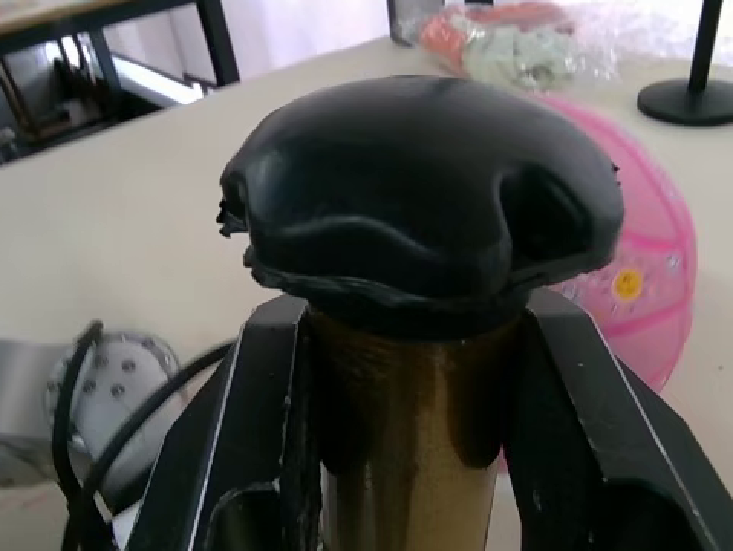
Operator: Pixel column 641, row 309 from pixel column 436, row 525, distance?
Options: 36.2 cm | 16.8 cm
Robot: 16.8 cm
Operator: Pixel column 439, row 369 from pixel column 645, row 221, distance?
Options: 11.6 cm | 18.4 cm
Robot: 18.4 cm
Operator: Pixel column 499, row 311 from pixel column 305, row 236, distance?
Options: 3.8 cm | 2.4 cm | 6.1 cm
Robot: 2.4 cm
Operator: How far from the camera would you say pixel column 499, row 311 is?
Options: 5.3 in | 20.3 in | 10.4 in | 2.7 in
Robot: 2.7 in
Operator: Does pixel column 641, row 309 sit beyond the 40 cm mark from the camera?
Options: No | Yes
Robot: No
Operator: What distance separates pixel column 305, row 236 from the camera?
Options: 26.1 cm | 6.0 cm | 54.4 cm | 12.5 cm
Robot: 6.0 cm
